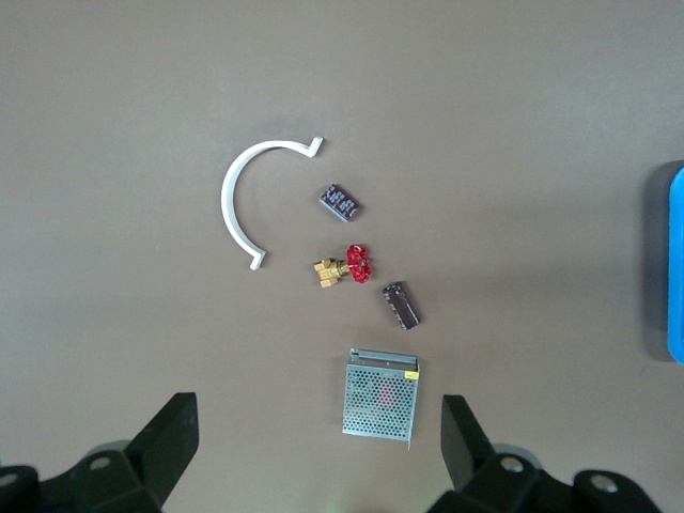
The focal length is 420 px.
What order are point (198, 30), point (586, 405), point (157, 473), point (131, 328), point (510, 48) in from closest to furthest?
point (157, 473) < point (510, 48) < point (198, 30) < point (586, 405) < point (131, 328)

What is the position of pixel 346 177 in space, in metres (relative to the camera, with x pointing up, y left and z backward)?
(0.111, -0.002, -0.555)

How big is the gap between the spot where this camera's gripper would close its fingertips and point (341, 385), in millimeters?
473

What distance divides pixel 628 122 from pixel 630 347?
0.30 meters

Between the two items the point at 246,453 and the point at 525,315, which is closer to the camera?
the point at 525,315

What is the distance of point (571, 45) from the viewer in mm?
491

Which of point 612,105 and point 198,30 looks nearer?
point 612,105

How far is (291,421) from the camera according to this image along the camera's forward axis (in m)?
0.64

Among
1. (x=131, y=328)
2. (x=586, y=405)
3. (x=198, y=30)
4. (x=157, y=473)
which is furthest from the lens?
(x=131, y=328)

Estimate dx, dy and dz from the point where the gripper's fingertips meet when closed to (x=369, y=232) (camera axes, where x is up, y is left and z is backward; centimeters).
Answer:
(10.1, -4.3, -40.2)

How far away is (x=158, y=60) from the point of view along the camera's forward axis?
549 millimetres

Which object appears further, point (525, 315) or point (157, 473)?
point (525, 315)

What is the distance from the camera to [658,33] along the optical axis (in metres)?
0.48

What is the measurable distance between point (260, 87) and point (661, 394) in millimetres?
688

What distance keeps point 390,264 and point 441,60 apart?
0.27m

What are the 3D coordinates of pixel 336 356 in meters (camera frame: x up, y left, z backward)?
(-0.141, 0.014, -0.611)

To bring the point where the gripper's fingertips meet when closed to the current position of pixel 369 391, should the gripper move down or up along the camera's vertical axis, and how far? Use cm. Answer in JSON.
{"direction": "down", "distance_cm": 12.2}

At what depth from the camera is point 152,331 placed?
0.64m

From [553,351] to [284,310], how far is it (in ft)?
1.25

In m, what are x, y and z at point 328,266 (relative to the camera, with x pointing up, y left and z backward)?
(-0.008, 0.023, -0.562)

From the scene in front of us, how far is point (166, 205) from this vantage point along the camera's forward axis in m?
0.59

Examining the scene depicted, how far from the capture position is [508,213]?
1.774 ft

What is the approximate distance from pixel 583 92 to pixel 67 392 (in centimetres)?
87.9

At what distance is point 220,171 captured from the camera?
0.57m

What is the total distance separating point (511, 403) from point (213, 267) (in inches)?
18.71

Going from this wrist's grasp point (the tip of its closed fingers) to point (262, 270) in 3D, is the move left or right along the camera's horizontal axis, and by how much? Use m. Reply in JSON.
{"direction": "left", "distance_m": 0.109}

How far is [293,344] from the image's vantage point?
61.5cm
